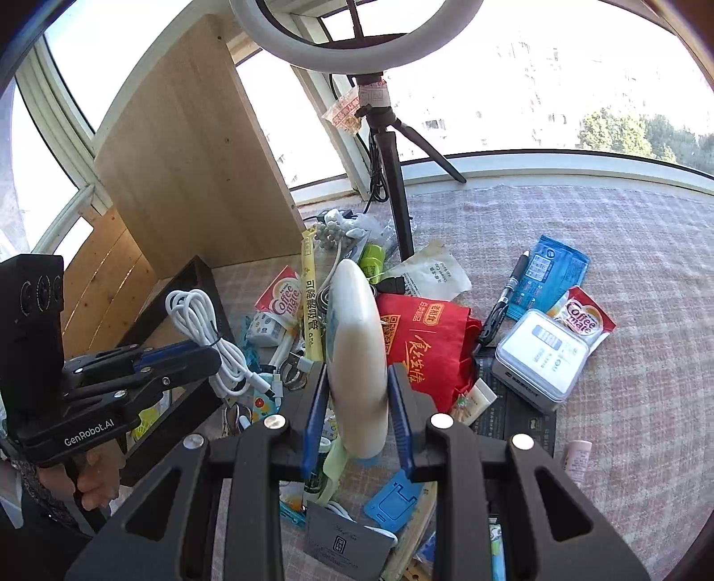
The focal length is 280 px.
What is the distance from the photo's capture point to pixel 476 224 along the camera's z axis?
1.043 feet

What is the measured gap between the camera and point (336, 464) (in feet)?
0.573

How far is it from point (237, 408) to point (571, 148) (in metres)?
0.603

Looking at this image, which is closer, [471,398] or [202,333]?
[202,333]

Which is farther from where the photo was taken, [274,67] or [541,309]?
[274,67]

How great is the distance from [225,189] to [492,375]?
42.2cm

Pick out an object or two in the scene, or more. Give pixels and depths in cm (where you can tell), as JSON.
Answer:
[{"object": "cluttered tabletop", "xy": [625, 232]}, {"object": "red pouch", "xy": [429, 340], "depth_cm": 21.1}, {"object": "cream lotion tube", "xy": [479, 401], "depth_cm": 17.7}]

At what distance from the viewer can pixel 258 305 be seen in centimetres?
29.4

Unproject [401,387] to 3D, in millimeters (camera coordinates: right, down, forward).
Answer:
(16, 33, 99)

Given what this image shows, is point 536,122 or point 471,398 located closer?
point 471,398

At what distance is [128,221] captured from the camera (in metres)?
0.506

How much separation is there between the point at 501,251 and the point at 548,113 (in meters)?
0.261

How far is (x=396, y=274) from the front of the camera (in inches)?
11.86

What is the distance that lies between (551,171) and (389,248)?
0.292 meters

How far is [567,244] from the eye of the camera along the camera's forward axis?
24.6 centimetres

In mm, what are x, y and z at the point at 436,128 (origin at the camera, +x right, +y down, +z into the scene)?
(124, -266, 362)

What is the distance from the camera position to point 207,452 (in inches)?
2.46

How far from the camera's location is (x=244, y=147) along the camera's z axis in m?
0.308
